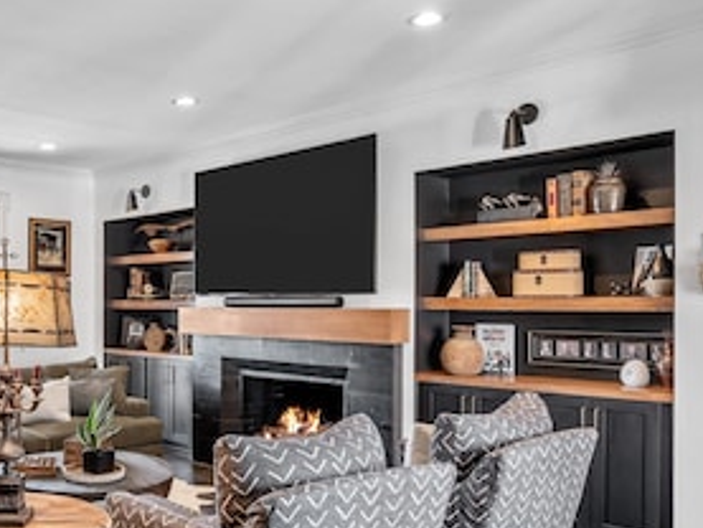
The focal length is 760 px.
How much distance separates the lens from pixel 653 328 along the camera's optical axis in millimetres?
4645

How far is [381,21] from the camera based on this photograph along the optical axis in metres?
3.80

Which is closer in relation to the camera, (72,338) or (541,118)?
(72,338)

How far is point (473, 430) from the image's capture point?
112 inches

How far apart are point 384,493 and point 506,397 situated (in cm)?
260

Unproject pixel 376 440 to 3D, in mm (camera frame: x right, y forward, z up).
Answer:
(62, 2395, -547)

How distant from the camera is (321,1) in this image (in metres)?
3.51

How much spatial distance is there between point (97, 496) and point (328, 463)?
1558 mm

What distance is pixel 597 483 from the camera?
4390mm

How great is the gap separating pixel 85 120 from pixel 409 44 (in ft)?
8.22

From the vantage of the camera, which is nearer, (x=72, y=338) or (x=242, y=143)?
(x=72, y=338)

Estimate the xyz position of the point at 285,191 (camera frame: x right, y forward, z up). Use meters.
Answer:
(-0.53, 5.74, 0.54)

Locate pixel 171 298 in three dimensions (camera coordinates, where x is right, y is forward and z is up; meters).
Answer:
(-1.70, 6.90, -0.32)

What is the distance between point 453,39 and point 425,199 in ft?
4.07

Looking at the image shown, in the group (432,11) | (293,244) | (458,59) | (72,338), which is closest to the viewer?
(72,338)

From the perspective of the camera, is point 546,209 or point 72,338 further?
point 546,209

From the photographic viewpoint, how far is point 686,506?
409 cm

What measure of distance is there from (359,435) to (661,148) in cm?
298

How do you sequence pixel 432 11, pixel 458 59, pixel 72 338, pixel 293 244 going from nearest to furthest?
1. pixel 72 338
2. pixel 432 11
3. pixel 458 59
4. pixel 293 244

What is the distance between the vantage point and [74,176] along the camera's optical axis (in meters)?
7.16

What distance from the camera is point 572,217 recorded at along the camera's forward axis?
182 inches

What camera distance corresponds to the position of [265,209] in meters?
5.85

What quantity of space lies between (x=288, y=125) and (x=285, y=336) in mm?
1563
